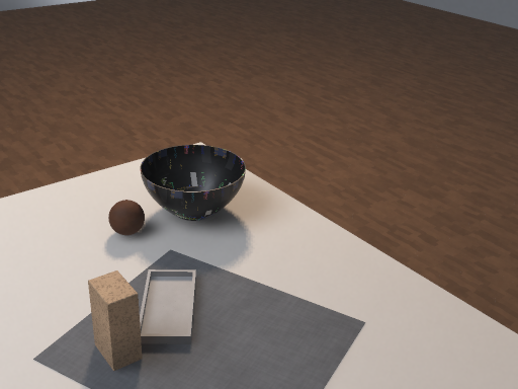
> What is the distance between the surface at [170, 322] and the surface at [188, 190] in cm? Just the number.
34
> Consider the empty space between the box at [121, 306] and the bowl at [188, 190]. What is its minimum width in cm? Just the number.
24
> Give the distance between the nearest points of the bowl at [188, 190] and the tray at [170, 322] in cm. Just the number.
12
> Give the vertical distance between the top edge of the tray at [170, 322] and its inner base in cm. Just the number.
1
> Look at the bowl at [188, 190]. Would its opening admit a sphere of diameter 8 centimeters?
yes
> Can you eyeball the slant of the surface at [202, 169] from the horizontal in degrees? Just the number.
58
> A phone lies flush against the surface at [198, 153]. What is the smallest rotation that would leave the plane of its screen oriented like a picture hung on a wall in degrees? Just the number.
13
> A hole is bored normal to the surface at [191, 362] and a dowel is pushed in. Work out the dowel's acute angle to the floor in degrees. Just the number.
90
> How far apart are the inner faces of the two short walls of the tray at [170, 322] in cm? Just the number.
13
